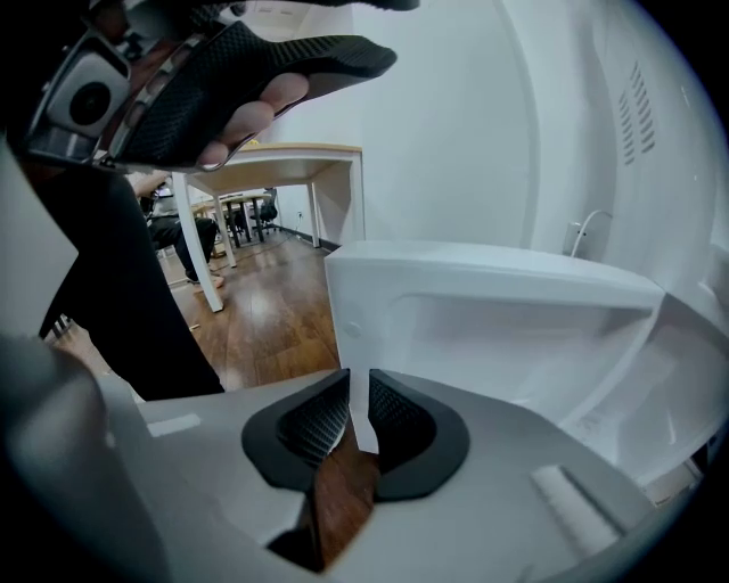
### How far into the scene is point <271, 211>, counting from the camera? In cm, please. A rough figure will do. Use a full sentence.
Relative to the camera, point <271, 211> sits at a depth of 301 centimetres.

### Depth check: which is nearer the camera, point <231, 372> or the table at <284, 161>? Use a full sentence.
In the depth comparison of point <231, 372> and the table at <284, 161>, the closer one is point <231, 372>.

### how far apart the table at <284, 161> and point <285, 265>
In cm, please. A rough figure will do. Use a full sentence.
From the table at <284, 161> to point <285, 265> it is 75 centimetres.

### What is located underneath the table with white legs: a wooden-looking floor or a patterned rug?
A wooden-looking floor

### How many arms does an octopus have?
An octopus has eight arms.

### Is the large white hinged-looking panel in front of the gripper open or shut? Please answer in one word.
Open

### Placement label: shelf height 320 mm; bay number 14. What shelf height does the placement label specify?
320 mm

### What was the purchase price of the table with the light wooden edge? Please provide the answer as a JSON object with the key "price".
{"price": "cannot be determined from the photo"}

